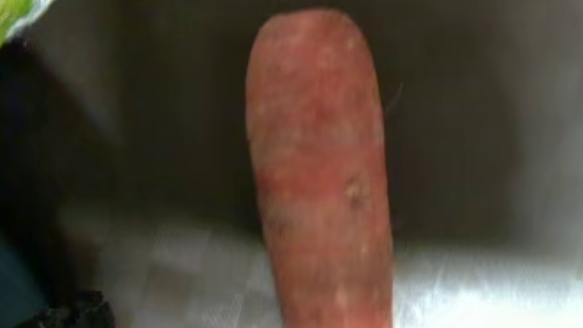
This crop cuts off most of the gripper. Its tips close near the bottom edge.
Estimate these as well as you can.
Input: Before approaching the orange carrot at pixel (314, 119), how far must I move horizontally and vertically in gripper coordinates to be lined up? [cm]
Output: left: 1.1 cm, then up: 2.2 cm
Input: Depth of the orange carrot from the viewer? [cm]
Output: 11.4 cm
